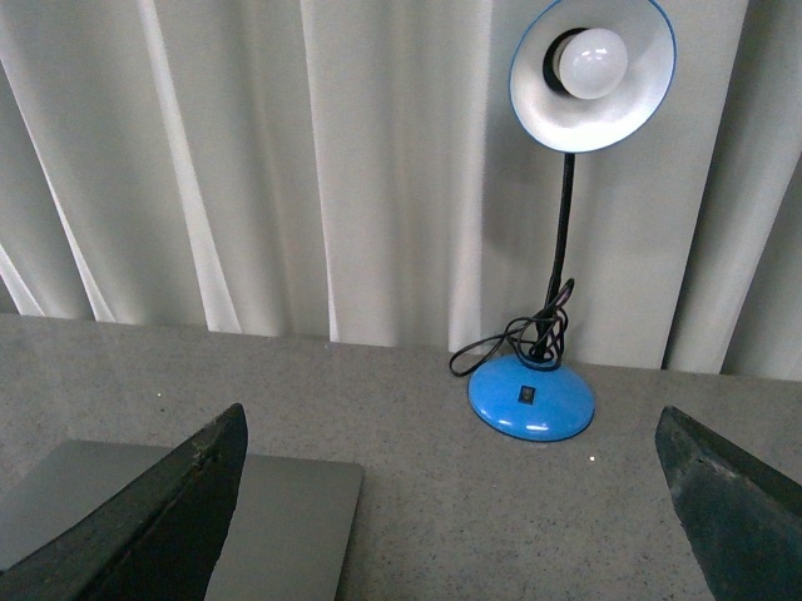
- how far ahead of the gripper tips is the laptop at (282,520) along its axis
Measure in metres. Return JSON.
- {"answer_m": 0.199}
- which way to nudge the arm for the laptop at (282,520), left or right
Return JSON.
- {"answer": "left"}
